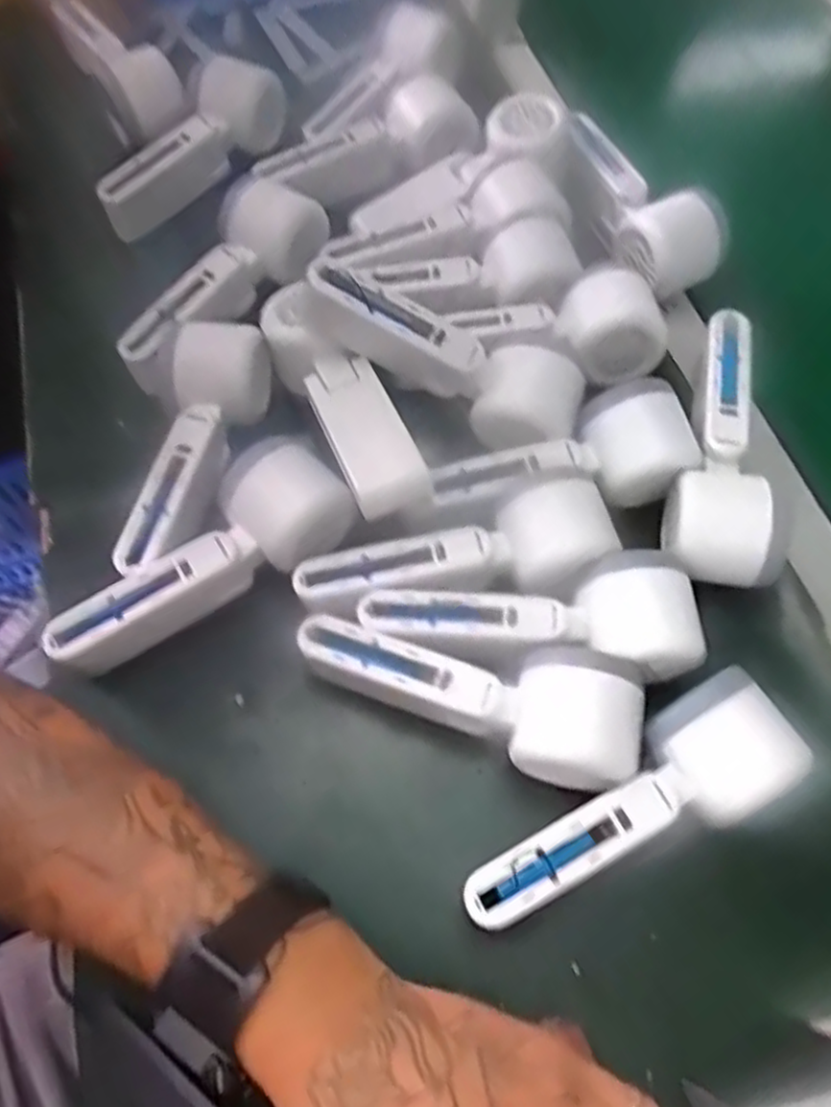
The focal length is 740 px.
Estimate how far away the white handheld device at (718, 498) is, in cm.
41.8
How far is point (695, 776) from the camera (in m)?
0.309
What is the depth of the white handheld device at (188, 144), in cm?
54.5
